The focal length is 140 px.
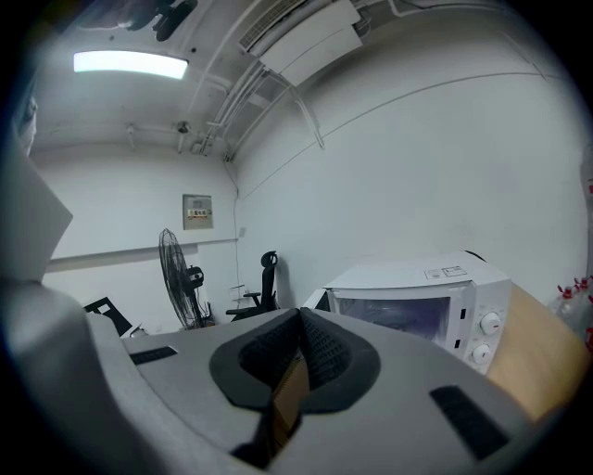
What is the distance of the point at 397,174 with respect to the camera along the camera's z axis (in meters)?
0.900

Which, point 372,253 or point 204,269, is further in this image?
point 204,269

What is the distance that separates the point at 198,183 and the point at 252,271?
1.863 meters

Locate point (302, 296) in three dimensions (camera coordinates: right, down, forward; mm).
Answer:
(57, 729, 1626)

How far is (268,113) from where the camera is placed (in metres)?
1.733

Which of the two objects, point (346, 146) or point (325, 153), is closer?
point (346, 146)

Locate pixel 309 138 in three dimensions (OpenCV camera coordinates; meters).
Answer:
(0.127, -1.104, 1.402)

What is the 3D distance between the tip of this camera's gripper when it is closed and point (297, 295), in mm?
1711

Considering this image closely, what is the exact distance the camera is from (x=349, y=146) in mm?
1121

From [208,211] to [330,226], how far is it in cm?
211.0

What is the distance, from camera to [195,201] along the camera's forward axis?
207.5 centimetres

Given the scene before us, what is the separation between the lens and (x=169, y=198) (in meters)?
1.759

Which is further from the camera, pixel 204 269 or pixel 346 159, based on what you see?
pixel 204 269

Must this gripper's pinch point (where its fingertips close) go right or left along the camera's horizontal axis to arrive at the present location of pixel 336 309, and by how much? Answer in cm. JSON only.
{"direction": "right", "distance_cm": 12.4}

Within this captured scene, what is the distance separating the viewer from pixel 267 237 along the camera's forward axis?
1996mm

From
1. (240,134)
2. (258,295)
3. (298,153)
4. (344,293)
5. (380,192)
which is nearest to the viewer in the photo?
(344,293)

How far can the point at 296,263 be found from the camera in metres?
1.664

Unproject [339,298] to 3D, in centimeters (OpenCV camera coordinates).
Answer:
(12.4, 18.4, 38.8)

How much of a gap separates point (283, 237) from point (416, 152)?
5.227ft

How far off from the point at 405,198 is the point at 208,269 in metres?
2.736

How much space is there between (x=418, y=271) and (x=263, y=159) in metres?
2.263

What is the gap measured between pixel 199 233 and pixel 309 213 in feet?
6.089

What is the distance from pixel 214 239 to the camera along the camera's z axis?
2221 mm

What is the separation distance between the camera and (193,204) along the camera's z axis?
2040 mm

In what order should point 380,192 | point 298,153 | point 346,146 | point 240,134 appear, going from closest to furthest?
point 380,192 → point 346,146 → point 298,153 → point 240,134

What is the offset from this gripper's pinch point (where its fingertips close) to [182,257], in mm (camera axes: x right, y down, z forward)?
(-755, 86, 660)

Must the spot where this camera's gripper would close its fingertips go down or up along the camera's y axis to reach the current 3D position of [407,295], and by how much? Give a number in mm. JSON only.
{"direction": "down", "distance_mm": 80}
